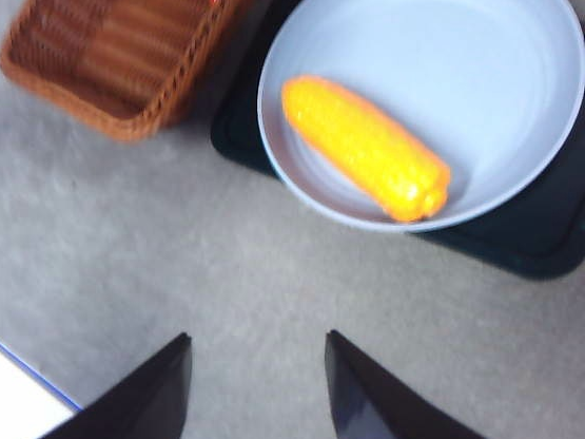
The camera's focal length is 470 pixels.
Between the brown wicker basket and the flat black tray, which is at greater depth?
The brown wicker basket lies farther out.
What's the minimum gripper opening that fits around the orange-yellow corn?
Around 4.4 centimeters across.
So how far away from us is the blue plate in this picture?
31.5 centimeters, roughly.
